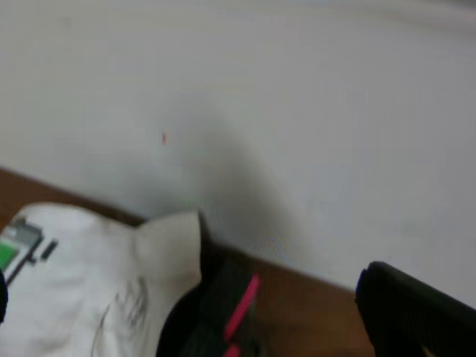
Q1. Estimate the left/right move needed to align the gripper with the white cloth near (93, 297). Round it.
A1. left by 3 in

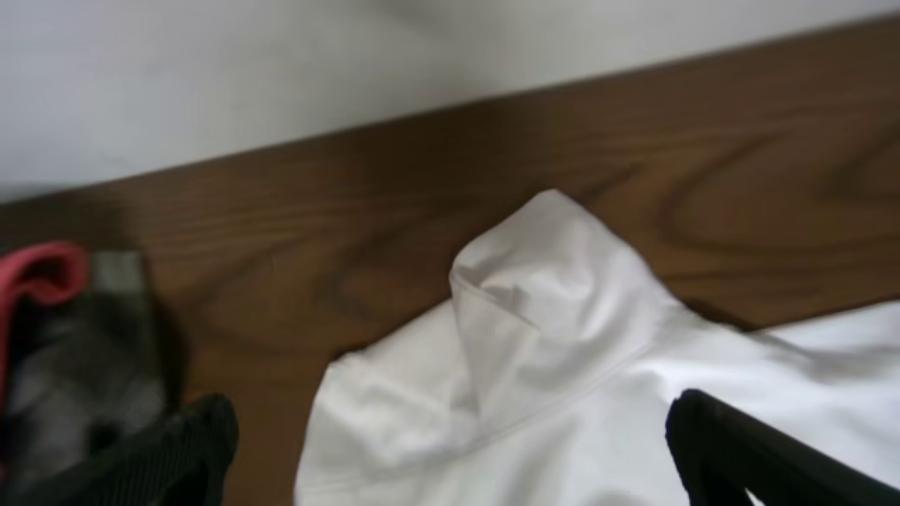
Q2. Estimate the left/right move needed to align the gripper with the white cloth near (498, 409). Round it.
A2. right by 1 in

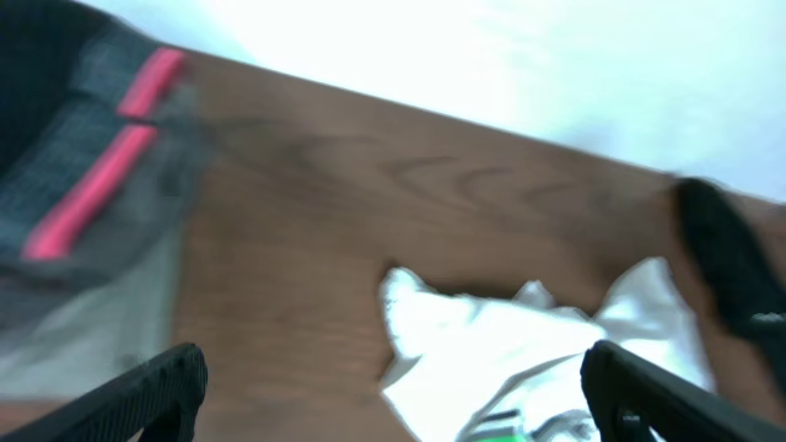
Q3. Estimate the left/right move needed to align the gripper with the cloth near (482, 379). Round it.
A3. right by 3 in

